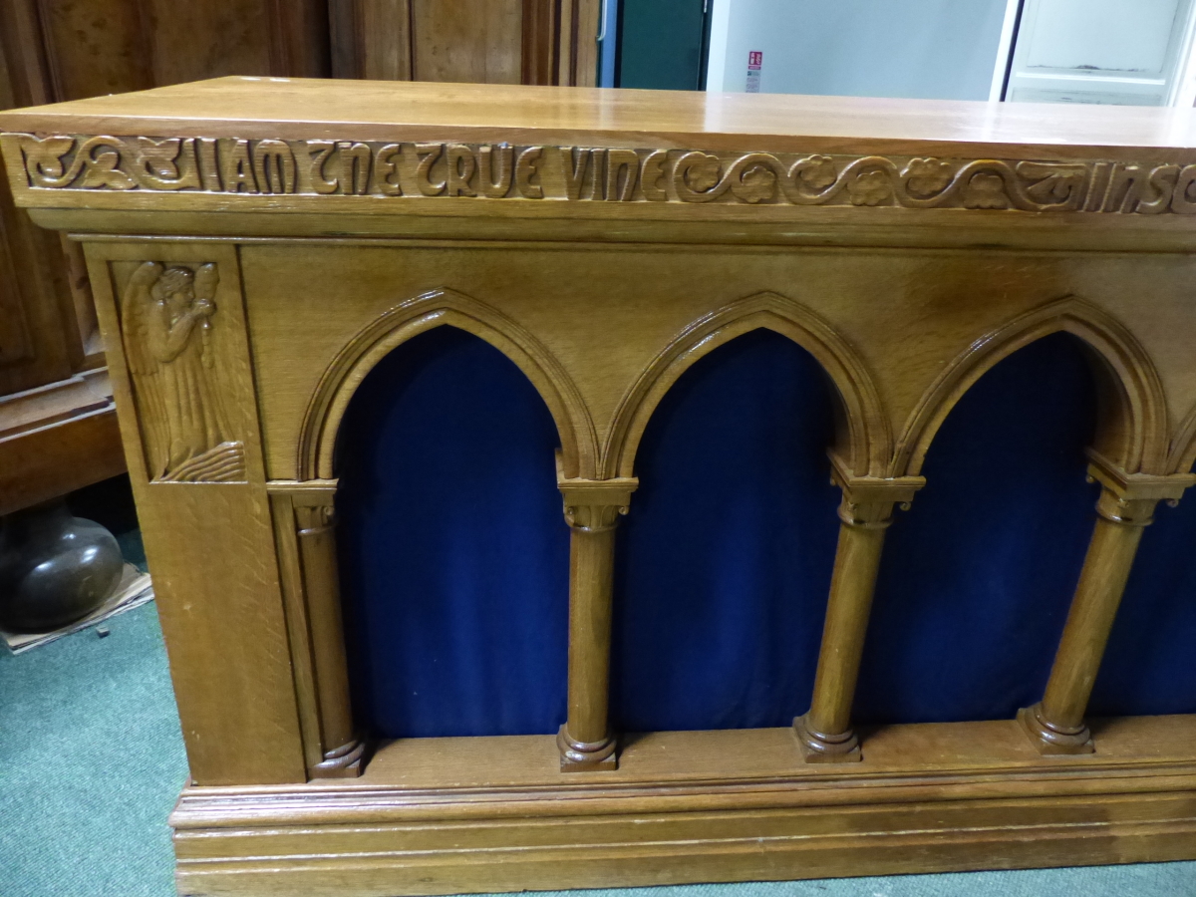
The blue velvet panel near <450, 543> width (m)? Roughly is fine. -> The blue velvet panel near <450, 543> is roughly 0.3 metres across.
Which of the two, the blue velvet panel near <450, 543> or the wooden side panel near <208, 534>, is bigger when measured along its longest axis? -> Between the blue velvet panel near <450, 543> and the wooden side panel near <208, 534>, the one that would be longer end to end is the wooden side panel.
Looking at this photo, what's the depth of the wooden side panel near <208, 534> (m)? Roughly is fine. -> Seen from the camera, the wooden side panel near <208, 534> lies at a depth of 1.5 metres.
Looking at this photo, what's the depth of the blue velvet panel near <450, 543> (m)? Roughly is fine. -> The distance from the camera to the blue velvet panel near <450, 543> is 1.7 metres.
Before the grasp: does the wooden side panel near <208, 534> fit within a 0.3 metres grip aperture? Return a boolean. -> true
